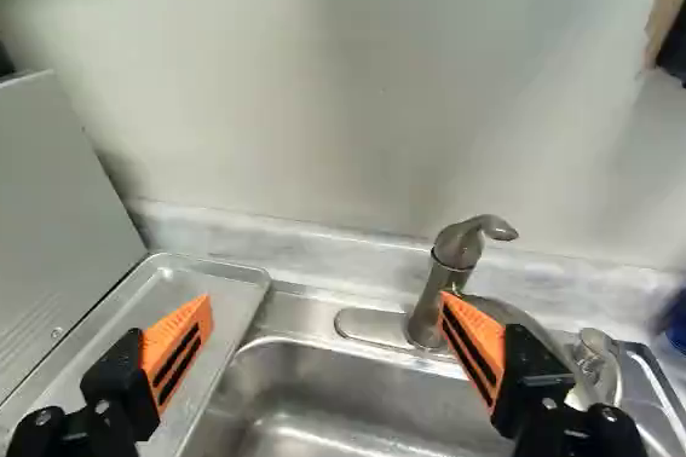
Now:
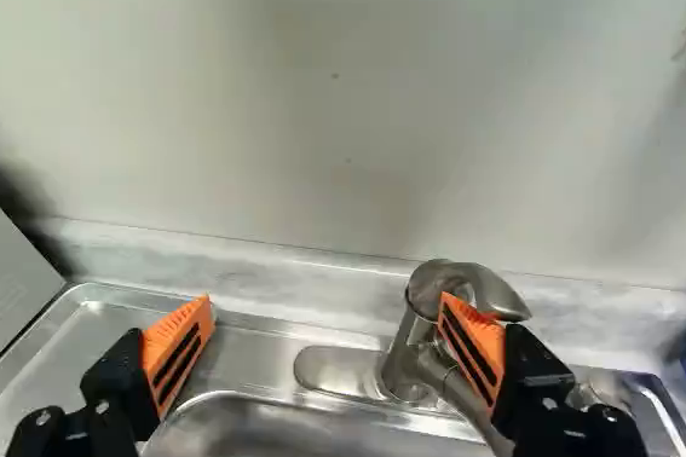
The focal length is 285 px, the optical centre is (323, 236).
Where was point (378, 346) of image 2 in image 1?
[403, 310]
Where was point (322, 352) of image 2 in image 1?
[357, 312]
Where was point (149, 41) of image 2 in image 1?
[250, 64]
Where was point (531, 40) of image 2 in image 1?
[526, 67]
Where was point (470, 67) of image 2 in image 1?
[482, 85]
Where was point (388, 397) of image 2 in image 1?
[413, 345]
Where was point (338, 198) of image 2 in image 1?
[377, 184]
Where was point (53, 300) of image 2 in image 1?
[134, 267]
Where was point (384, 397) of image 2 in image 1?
[409, 345]
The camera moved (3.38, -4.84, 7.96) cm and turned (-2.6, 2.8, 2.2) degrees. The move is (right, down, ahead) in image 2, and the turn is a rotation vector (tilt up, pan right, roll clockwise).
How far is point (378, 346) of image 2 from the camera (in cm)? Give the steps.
Match in image 1: (403, 310)
Lens distortion: small
Corrected for the turn = (403, 310) rotated by (2.6, -2.8, -2.2) degrees = (390, 293)
Disparity in y = 293 - 346 = -53 px
Pixels from centre = 293 - 236 = 57 px
Depth = (focal length * move down - pixels from centre * move ahead) / disparity = (285 * (-4.84) - 57 * 7.96) / (-53) = (-1379.4 - 453.72) / (-53) = -1833.12 / (-53) = 34.6 cm
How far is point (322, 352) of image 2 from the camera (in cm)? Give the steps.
Match in image 1: (357, 312)
Lens distortion: small
Corrected for the turn = (357, 312) rotated by (2.6, -2.8, -2.2) degrees = (345, 297)
Disparity in y = 297 - 352 = -55 px
Pixels from centre = 297 - 236 = 61 px
Depth = (focal length * move down - pixels from centre * move ahead) / disparity = (285 * (-4.84) - 61 * 7.96) / (-55) = (-1379.4 - 485.56) / (-55) = -1864.96 / (-55) = 33.9 cm
